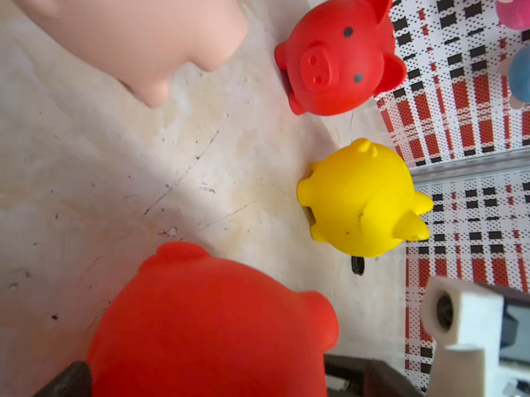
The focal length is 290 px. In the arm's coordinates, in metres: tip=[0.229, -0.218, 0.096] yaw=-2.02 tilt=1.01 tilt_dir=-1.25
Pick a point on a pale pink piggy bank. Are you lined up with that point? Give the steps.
Pale pink piggy bank: pixel (141, 18)
Spot straight below the gripper: (226, 376)
Gap right in the image ≈ -0.027 m
Gap up in the image ≈ 0.119 m
Image right, in the arm's axes = (cos(yaw), sin(yaw)) = (cos(-2.02), sin(-2.02)) = (-0.434, -0.901)
Image up, in the arm's axes = (-sin(yaw), cos(yaw)) = (0.901, -0.434)
Move = gap right × image right + gap up × image up = -0.027 × (-0.434, -0.901) + 0.119 × (0.901, -0.434) = (0.119, -0.027) m
Target = tip + move = (0.229, -0.218) + (0.119, -0.027) = (0.348, -0.245) m
Distance to move = √(0.119² + (-0.027)²) = 0.122 m
Lined up (within 0.02 m)? 0.122 ≥ 0.02, so no
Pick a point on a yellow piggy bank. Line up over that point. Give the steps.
Yellow piggy bank: pixel (367, 205)
Spot straight below the gripper: (226, 376)
Gap right in the image ≈ 0.212 m
Gap up in the image ≈ 0.087 m
Image right, in the arm's axes = (cos(yaw), sin(yaw)) = (cos(-2.02), sin(-2.02)) = (-0.434, -0.901)
Image up, in the arm's axes = (-sin(yaw), cos(yaw)) = (0.901, -0.434)
Move = gap right × image right + gap up × image up = 0.212 × (-0.434, -0.901) + 0.087 × (0.901, -0.434) = (-0.014, -0.229) m
Target = tip + move = (0.229, -0.218) + (-0.014, -0.229) = (0.215, -0.447) m
Distance to move = √((-0.014)² + (-0.229)²) = 0.229 m
Already lined up (within 0.02 m)? 0.229 ≥ 0.02, so no
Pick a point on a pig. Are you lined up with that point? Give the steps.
Pig: pixel (339, 61)
Spot straight below the gripper: (226, 376)
Gap right in the image ≈ 0.164 m
Gap up in the image ≈ 0.203 m
Image right, in the arm's axes = (cos(yaw), sin(yaw)) = (cos(-2.02), sin(-2.02)) = (-0.434, -0.901)
Image up, in the arm's axes = (-sin(yaw), cos(yaw)) = (0.901, -0.434)
Move = gap right × image right + gap up × image up = 0.164 × (-0.434, -0.901) + 0.203 × (0.901, -0.434) = (0.112, -0.236) m
Target = tip + move = (0.229, -0.218) + (0.112, -0.236) = (0.341, -0.454) m
Distance to move = √(0.112² + (-0.236)²) = 0.261 m
Lined up (within 0.02 m)? 0.261 ≥ 0.02, so no
